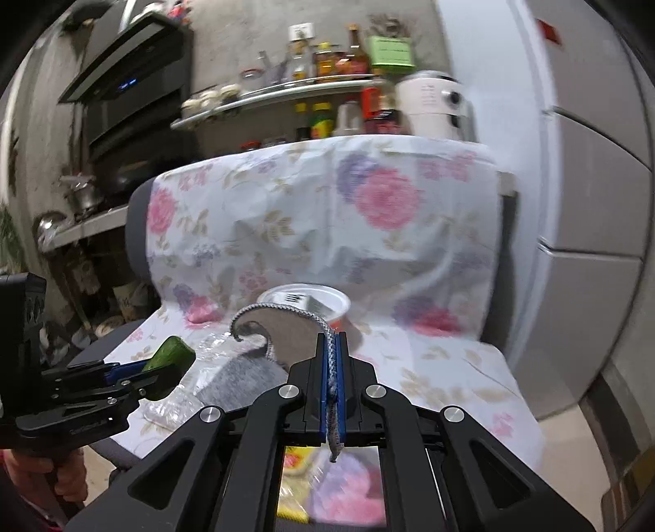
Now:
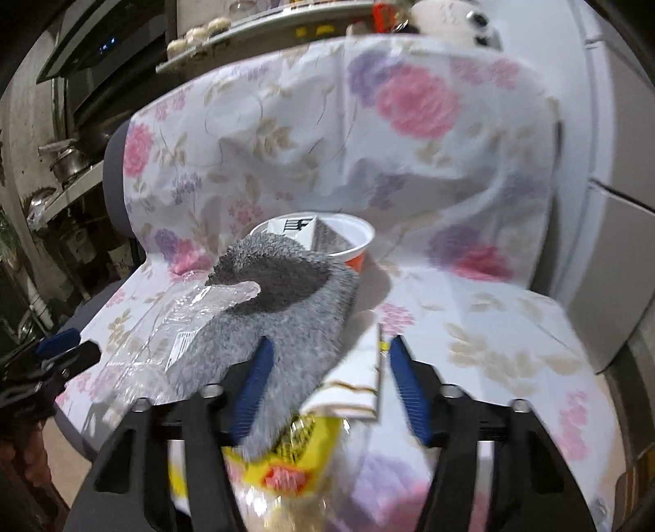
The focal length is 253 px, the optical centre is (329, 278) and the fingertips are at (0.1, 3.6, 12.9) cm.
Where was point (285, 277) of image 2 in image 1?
[286, 333]
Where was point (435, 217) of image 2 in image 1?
[398, 289]
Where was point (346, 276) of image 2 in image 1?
[331, 333]
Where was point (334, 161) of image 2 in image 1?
[322, 247]
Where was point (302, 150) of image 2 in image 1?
[299, 237]
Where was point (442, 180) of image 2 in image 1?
[403, 261]
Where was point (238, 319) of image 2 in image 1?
[250, 361]
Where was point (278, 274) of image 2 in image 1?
[282, 331]
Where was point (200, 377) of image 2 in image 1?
[227, 398]
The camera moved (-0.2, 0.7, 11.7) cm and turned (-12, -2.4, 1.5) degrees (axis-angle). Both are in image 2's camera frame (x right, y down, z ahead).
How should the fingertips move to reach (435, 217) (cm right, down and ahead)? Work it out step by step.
Match in image 1: (398, 289)
Lens distortion: too large to triangulate
Estimated depth ≈ 31.4 cm
Right of the camera ≈ 14.3 cm
Down from the camera ≈ -8.3 cm
From the fingertips = (right, down, depth) - fingertips = (14.3, -8.3, 31.4) - (0.1, 3.6, 12.9) = (14.2, -11.9, 18.5) cm
Would closing now pinch that exact spot? no
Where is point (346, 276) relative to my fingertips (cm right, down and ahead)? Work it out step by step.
Match in image 1: (331, 333)
Lens distortion: small
Corrected for the turn = (331, 333) rotated by (12, 2.4, -1.5) degrees = (342, 279)
Disparity in x = 342 - 346 = -4 px, too small to triangulate
Estimated depth ≈ 20.8 cm
Right of the camera = (x - centre x) · depth / focal length = (346 - 329) · 20.8 / 253 = 1.4 cm
Down from the camera = (y - centre y) · depth / focal length = (276 - 278) · 20.8 / 253 = -0.2 cm
From the fingertips = (right, down, depth) - fingertips = (1.4, -0.2, 20.8) - (0.1, 3.6, 12.9) = (1.3, -3.8, 7.9) cm
Would closing now pinch that exact spot? no
